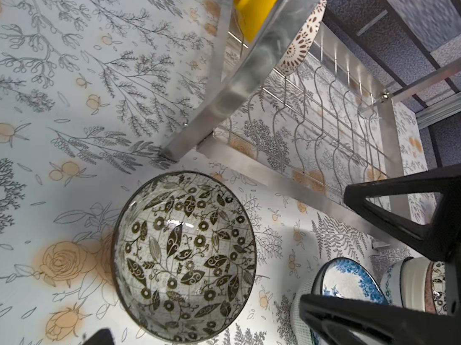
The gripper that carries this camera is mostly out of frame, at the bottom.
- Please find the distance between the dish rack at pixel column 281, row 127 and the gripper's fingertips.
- 345 millimeters.
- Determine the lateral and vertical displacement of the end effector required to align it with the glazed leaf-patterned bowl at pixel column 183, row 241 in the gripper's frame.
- 61 millimeters to the left / 76 millimeters down.
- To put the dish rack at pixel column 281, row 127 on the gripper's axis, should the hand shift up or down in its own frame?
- Down.
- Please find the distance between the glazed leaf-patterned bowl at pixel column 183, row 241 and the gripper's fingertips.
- 174 millimeters.
